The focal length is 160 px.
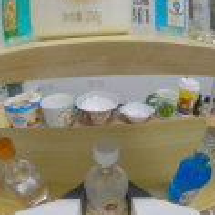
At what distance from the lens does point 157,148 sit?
0.780 ft

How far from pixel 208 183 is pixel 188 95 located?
44.3cm

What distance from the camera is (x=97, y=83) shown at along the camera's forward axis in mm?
1992

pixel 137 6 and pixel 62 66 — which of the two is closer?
pixel 62 66

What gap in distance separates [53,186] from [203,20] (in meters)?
0.222

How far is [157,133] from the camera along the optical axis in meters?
0.269

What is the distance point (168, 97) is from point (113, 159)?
528 millimetres

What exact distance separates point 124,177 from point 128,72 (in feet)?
0.334

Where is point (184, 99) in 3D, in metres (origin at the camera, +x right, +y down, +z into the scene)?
(0.299, -0.031, 0.564)

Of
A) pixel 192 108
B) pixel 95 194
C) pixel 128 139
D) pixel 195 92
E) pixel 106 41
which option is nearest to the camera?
pixel 106 41

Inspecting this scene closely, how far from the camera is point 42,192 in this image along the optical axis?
136 millimetres

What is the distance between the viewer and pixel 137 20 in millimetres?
1639

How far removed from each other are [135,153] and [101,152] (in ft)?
0.466

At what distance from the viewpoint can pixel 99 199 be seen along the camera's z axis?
0.377ft

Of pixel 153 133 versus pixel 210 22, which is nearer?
pixel 210 22

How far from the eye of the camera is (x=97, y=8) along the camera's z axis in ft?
0.169

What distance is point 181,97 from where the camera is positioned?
0.576 m

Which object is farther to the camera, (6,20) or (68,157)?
(68,157)

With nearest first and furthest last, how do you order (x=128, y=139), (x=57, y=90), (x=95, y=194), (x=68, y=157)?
1. (x=95, y=194)
2. (x=68, y=157)
3. (x=128, y=139)
4. (x=57, y=90)

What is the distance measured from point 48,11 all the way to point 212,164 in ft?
0.867

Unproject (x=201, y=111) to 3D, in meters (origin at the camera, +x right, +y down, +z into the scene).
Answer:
(0.406, 0.020, 0.604)

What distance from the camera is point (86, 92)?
2032 millimetres

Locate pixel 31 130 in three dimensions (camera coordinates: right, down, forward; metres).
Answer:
(-0.146, 0.045, 0.283)
